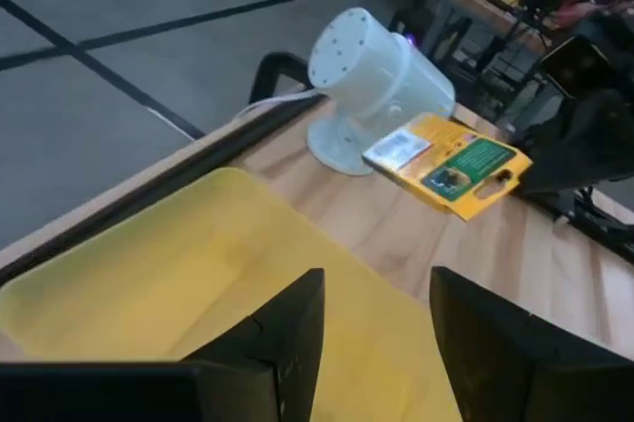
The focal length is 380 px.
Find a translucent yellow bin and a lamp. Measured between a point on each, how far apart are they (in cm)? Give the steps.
Translucent yellow bin: pixel (160, 282), depth ~ 30.6 cm
Lamp: pixel (369, 69), depth ~ 38.3 cm
Offset across the image ~ 26.5 cm
Depth offset = 38.3 - 30.6 = 7.7 cm
Distance = sqrt(offset across the image**2 + depth offset**2) = sqrt(26.5**2 + 7.7**2) = 27.6 cm
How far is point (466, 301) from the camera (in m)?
0.082
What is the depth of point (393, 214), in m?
0.476
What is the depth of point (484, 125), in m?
0.760
